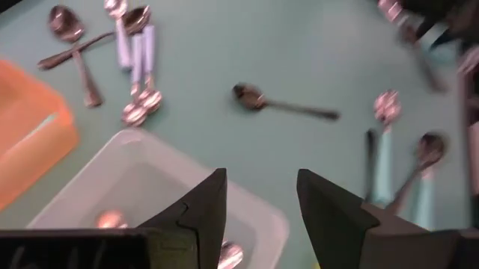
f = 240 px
For a straight-on approach to the teal handle located at (x=382, y=195), shift the end effector 0.17 m to the right and 0.12 m down.
To be level with the dark-handled spoon located at (x=247, y=93), the gripper must still advance 0.24 m.
The arm's lateral step to align the jaws with the black spoon located at (x=431, y=146) is 0.27 m to the right.
